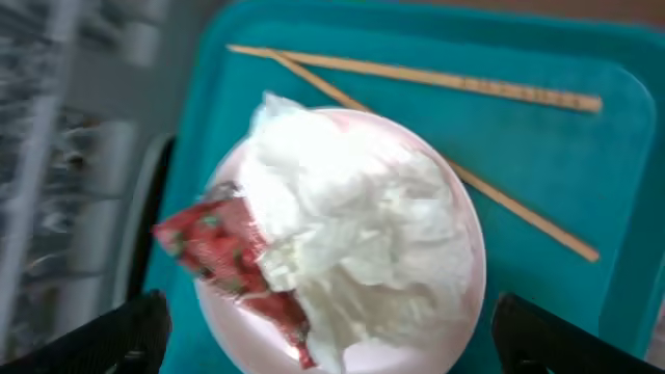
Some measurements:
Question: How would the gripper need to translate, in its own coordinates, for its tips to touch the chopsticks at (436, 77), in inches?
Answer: 2.5 in to the right / 1.8 in up / 5.6 in forward

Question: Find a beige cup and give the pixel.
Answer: Not in view

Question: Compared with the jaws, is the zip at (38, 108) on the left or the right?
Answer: No zip in view

